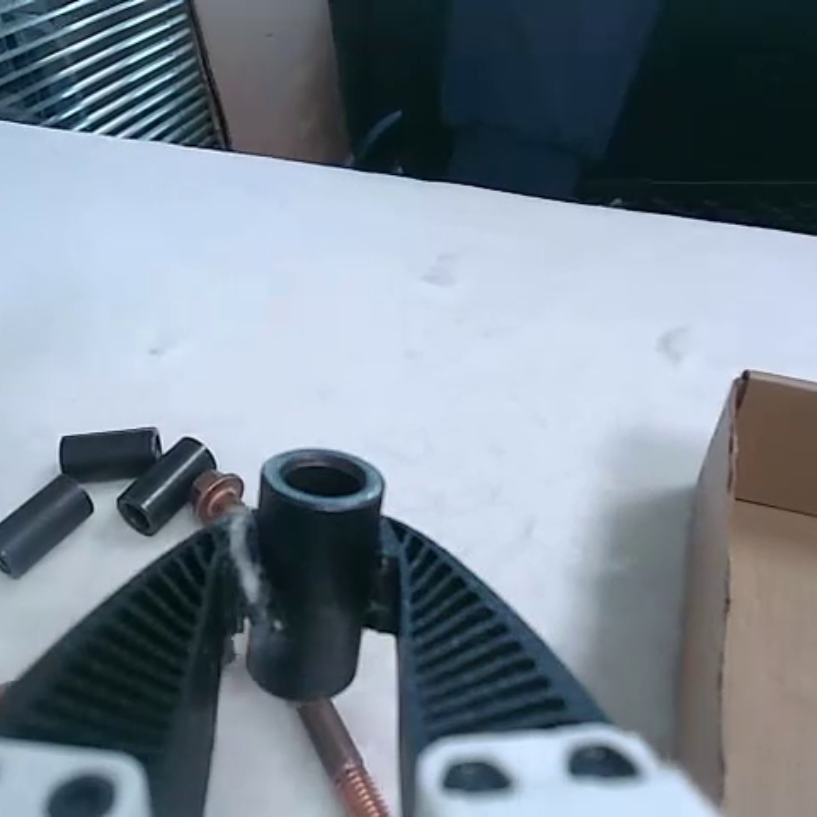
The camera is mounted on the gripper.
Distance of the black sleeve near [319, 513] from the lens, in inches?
4.5 in.
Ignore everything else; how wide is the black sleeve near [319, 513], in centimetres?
2.3 cm.
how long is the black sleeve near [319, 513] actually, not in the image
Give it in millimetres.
42 mm.
